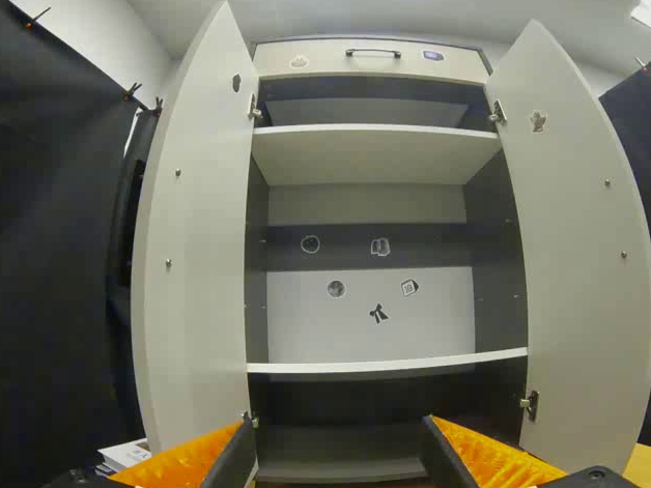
Looking at the point at 166,123 and the shoe cabinet at pixel 370,151, the camera sits closer to the point at 166,123.
The point at 93,441 has a depth from the camera of 0.554 m.
The range from the camera to the point at 344,82 is 0.597 m.
In this image, the depth of the point at 152,474 is roughly 0.076 m.
The point at 468,101 sits 0.615 m from the camera.
In camera coordinates, the point at 332,33 has a depth of 0.621 m.
The range from the camera to the point at 218,147 is 0.372 m.
